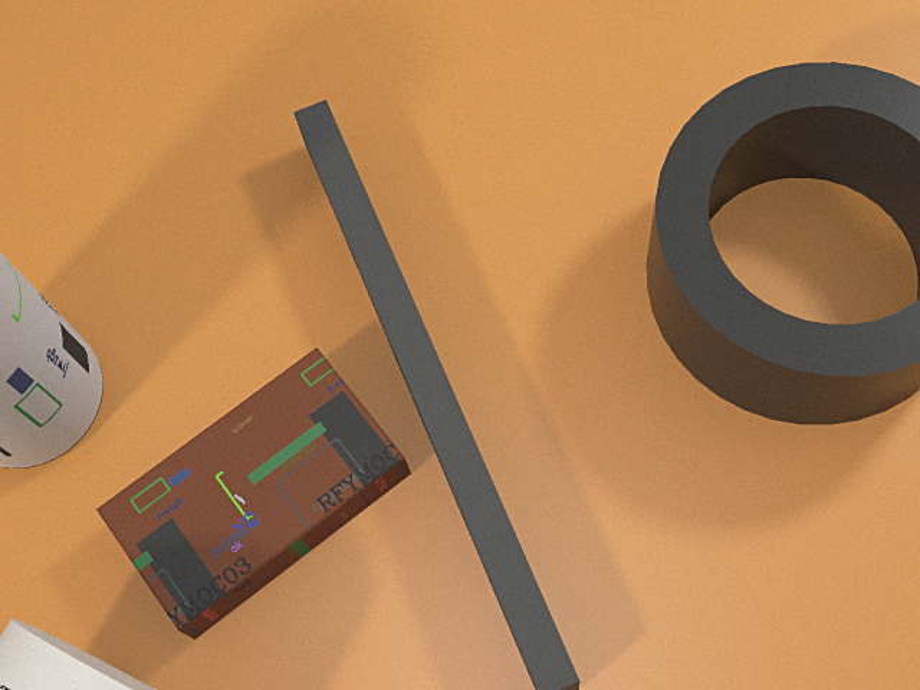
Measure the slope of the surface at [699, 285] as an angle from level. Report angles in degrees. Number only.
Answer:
0
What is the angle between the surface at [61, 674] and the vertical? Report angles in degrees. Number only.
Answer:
88
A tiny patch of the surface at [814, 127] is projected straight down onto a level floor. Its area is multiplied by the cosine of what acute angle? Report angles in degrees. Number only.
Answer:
90
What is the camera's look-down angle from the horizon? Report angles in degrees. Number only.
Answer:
68
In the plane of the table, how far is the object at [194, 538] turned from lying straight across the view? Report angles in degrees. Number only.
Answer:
38
